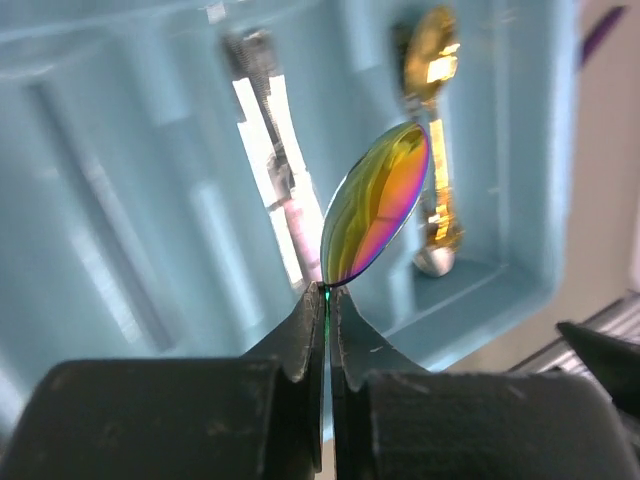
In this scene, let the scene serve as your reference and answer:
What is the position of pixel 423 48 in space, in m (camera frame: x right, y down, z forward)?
(0.071, -0.139, 0.281)

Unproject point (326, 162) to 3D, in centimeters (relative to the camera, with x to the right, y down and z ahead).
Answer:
(0.1, -5.9, 29.5)

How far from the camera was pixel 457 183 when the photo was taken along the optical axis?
0.355 meters

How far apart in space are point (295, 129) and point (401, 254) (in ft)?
0.382

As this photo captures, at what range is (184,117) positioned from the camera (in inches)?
7.91

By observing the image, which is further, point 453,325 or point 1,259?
point 453,325

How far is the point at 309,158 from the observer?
0.944 feet

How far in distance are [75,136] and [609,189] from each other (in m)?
0.571

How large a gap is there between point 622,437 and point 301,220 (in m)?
0.271

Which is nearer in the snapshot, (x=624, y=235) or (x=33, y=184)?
(x=33, y=184)

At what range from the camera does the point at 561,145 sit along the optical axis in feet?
0.926

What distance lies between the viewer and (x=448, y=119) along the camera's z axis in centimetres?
32.8

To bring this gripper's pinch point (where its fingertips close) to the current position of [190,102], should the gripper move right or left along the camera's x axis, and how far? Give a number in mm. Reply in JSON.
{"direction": "left", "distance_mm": 71}

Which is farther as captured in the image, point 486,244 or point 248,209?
point 486,244

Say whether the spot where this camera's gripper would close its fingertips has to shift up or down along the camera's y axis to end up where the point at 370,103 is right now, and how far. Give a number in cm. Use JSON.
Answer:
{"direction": "up", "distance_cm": 10.5}

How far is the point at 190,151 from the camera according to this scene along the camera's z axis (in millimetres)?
246

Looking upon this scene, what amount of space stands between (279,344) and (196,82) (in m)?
0.200

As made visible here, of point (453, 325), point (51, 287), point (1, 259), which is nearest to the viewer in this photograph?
point (1, 259)

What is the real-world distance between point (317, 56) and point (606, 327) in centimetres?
61.8

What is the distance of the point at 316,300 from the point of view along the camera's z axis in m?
0.121

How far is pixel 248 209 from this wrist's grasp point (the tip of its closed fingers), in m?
0.146

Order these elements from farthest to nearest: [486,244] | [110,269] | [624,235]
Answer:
[624,235] → [486,244] → [110,269]

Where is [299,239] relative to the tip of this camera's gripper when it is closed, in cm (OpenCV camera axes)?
(-2.1, -2.0, 15.3)

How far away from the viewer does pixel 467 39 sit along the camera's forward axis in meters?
0.295

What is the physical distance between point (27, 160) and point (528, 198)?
34.2 cm

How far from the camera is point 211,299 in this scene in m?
0.290

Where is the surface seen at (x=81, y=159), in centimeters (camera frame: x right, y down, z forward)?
(-14.3, -4.8, 22.7)
